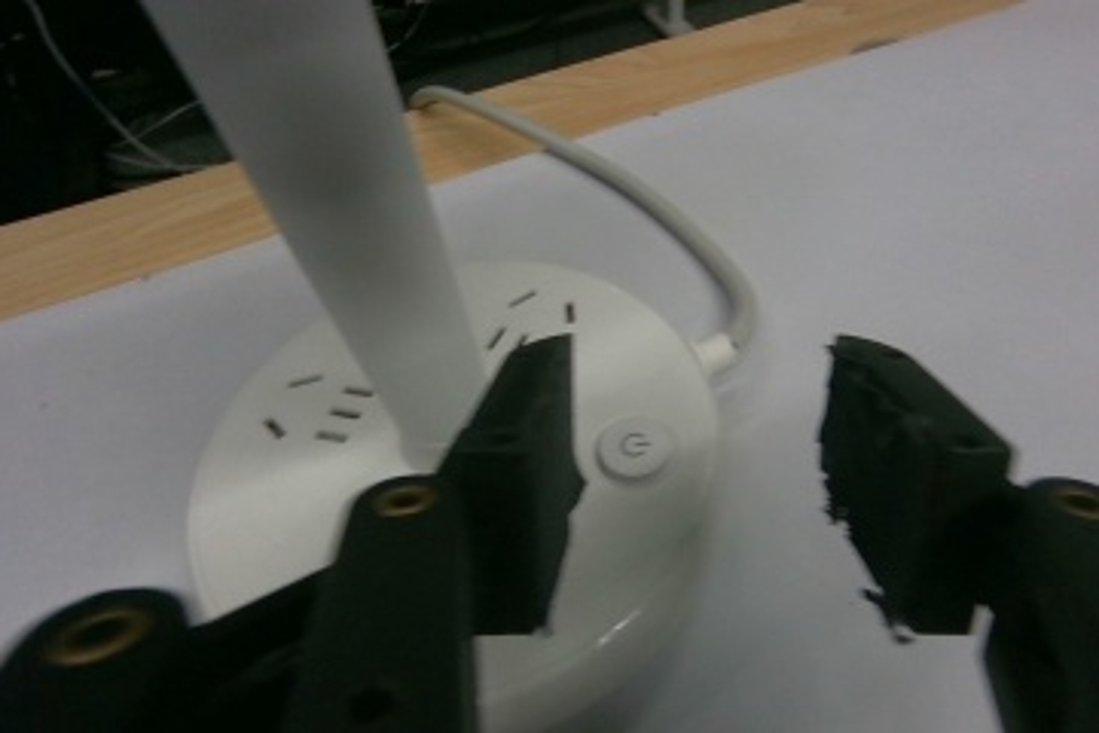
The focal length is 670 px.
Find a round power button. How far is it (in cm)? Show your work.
Position in the image: (633, 444)
Edge pixels: (596, 447), (673, 447)
Size in the image = 673 - 596 = 77 px
Real size ≈ 1.6 cm
Depth = focal length · real size / size in the image = 670 · 1.6 / 77 = 13.9 cm
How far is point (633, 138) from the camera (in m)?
0.273
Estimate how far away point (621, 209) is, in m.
0.243
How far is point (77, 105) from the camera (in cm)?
126.7
